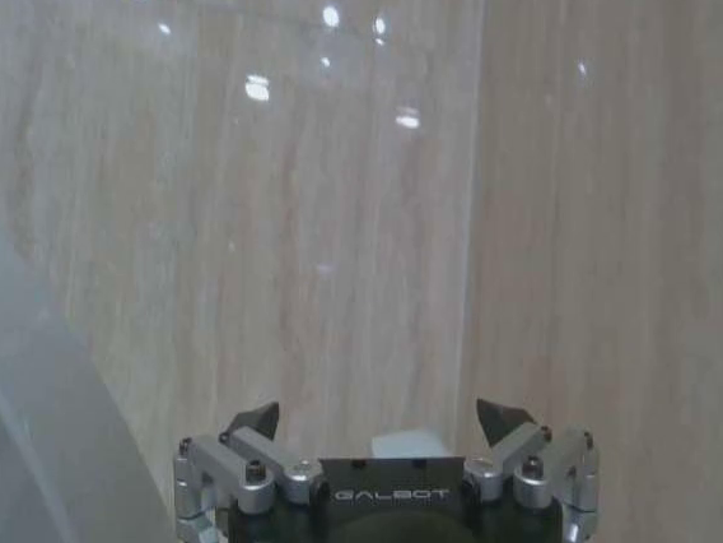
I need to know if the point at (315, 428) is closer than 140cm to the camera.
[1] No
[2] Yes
2
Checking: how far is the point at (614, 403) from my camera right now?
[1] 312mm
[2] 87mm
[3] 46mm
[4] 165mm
1
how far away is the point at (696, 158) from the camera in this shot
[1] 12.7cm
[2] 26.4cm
2
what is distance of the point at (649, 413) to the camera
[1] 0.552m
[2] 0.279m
2
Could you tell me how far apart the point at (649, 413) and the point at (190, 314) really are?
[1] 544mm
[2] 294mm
1
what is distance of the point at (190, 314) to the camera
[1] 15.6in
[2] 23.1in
2
